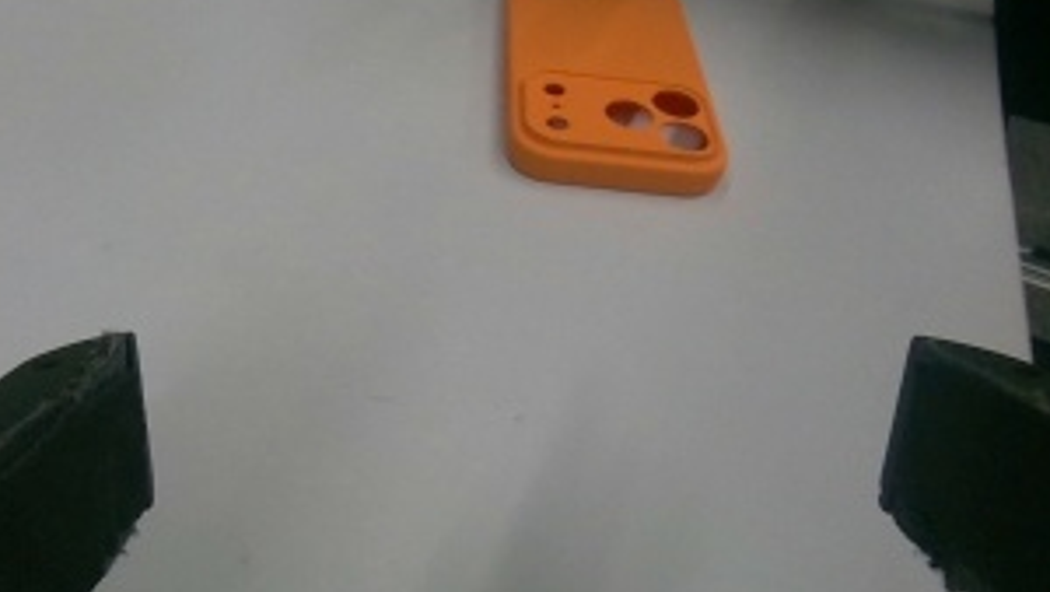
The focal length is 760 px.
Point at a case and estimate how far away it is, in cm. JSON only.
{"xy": [607, 71], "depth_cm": 27.9}
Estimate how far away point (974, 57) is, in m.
0.343
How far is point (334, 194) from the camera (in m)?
0.241
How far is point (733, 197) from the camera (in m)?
0.260
